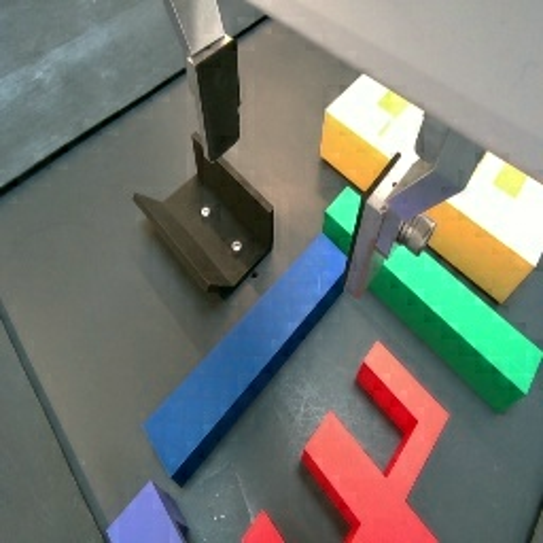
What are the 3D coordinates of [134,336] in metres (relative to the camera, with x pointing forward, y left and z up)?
(0.312, 0.124, -0.046)

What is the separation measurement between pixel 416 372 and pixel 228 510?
0.608 ft

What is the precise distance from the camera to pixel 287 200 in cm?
38.5

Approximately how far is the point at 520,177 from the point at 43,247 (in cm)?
49.9

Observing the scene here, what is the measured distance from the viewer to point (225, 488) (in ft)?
0.846

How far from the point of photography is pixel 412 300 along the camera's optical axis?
0.296 meters

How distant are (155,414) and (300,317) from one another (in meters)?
0.127

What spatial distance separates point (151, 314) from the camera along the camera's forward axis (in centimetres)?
32.1

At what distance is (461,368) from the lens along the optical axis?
0.290m

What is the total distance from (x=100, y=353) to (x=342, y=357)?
223mm

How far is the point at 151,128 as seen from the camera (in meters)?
0.438

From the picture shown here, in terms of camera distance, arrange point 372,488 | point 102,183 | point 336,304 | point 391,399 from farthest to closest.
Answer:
point 102,183
point 336,304
point 391,399
point 372,488

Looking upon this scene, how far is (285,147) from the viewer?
42.3 cm

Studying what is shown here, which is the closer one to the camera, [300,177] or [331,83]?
[300,177]

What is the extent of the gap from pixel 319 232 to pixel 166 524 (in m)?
0.254

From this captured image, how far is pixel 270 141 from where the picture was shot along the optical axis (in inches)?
16.80

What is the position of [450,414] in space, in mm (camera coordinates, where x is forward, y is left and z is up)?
(282, -159, -93)

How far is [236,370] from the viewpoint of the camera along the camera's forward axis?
0.260 m

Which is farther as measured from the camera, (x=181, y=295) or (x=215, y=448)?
(x=181, y=295)

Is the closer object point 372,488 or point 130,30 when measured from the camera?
point 372,488

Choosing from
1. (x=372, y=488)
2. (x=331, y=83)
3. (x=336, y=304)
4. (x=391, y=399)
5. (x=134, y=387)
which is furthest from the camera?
(x=331, y=83)

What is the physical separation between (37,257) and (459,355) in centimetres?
42.2

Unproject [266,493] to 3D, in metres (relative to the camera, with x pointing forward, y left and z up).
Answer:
(0.257, -0.001, -0.130)
